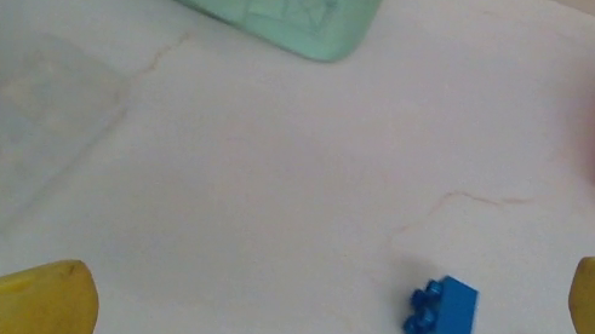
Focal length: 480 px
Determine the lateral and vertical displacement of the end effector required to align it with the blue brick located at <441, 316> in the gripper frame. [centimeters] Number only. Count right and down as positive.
[5.6, 12.2]
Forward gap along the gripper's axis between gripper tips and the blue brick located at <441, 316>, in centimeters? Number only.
9.7
